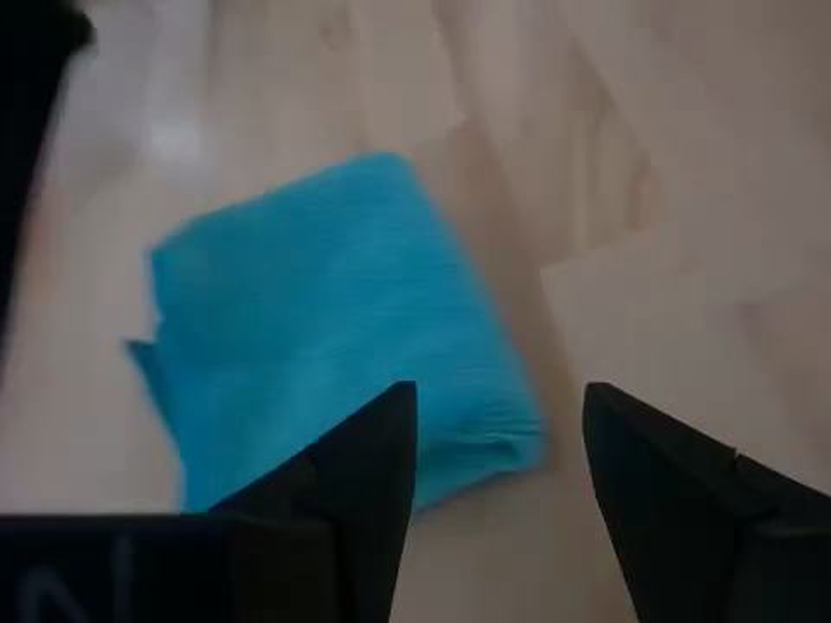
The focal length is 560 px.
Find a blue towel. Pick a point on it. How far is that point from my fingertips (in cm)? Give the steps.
Where the fingertips would meet: pixel (513, 414), depth ≈ 11.0 cm
Blue towel: pixel (328, 329), depth ≈ 17.0 cm
Ahead = object depth - fingertip depth = 17.0 - 11.0 = 6.0 cm
Right of the fingertips ≈ -5.1 cm
Down from the fingertips ≈ -1.5 cm
Total distance = √(ahead² + right² + down²) = √(6.0² + (-5.1)² + (-1.5)²) = 8.0 cm
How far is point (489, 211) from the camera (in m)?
0.206
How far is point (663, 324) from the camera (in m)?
0.163
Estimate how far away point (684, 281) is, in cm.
16.7
